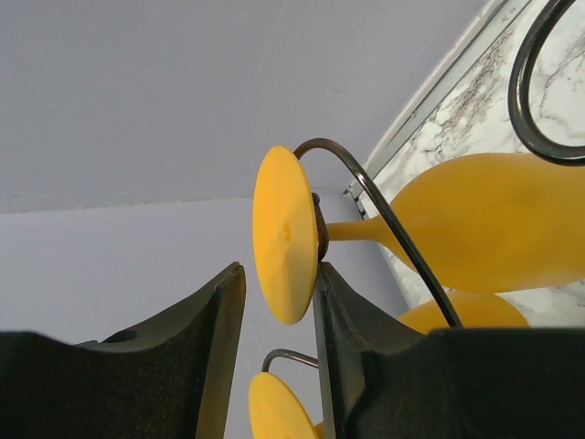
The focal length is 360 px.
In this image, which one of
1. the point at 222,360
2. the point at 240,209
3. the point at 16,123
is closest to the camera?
the point at 222,360

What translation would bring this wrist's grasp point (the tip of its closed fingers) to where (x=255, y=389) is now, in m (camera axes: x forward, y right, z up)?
(0.044, -0.015, -0.071)

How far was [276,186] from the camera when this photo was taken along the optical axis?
15.3 centimetres

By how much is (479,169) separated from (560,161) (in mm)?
119

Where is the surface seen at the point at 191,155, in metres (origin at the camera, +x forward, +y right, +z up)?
(0.464, -0.135, 0.088)

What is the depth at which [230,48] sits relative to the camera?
1.177ft

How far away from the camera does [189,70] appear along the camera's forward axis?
363 mm

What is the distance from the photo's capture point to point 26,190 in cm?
40.9

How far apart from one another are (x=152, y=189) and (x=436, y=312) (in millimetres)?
398

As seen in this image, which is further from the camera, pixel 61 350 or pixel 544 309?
pixel 544 309

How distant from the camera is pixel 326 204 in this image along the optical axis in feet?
2.134

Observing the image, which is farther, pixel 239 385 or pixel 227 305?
pixel 239 385

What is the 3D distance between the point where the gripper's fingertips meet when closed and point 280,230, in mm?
16

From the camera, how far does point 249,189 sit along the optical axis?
1.867 ft

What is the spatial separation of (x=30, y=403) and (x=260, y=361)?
1.425ft

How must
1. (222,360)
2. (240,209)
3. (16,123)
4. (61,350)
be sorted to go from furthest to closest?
(240,209), (16,123), (222,360), (61,350)

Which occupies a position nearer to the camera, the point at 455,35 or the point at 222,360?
the point at 222,360

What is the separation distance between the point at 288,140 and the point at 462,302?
33.7cm

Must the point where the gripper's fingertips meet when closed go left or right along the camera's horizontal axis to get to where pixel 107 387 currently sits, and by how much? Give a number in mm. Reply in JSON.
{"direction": "left", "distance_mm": 18}

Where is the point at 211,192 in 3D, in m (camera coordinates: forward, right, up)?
(0.542, -0.127, 0.048)

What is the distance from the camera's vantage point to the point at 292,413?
0.519 feet

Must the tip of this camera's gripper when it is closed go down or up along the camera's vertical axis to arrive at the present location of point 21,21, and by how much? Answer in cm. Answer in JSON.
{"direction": "up", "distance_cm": 17.6}

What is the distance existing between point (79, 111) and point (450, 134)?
1.413 feet

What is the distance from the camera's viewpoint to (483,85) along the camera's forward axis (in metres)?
0.421

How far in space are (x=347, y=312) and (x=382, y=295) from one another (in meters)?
0.512

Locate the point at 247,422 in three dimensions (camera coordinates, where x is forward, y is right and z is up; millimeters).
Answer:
(396, -54, -221)

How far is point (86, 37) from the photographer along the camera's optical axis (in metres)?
0.302
